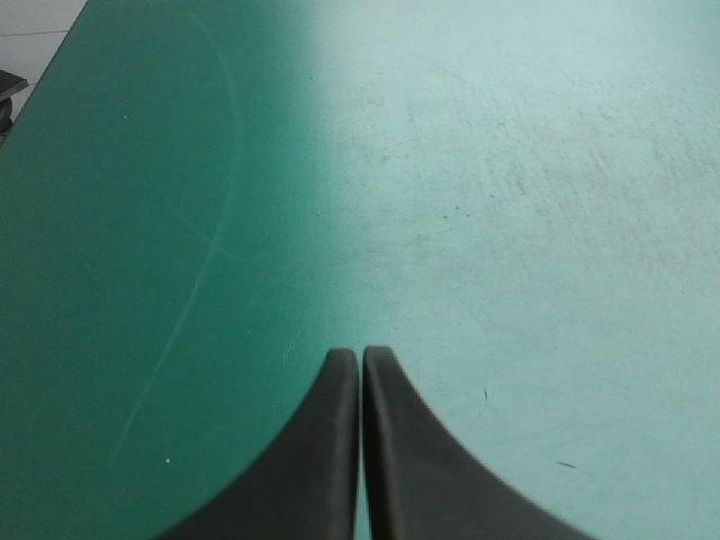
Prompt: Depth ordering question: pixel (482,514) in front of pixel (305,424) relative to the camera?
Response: yes

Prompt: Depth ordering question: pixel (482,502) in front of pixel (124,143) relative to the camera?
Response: yes

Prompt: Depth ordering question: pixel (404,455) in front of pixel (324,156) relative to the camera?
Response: yes

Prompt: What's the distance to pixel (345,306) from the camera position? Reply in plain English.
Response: Looking through the camera, pixel (345,306) is about 35.5 cm away.

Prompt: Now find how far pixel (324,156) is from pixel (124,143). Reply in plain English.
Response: The segment joining pixel (124,143) and pixel (324,156) has a length of 17.3 cm.

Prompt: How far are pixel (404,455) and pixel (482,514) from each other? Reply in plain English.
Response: In the real scene, pixel (404,455) and pixel (482,514) are separated by 1.7 cm, point to point.

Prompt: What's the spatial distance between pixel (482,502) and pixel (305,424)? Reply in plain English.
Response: In the real scene, pixel (482,502) and pixel (305,424) are separated by 3.0 cm, point to point.

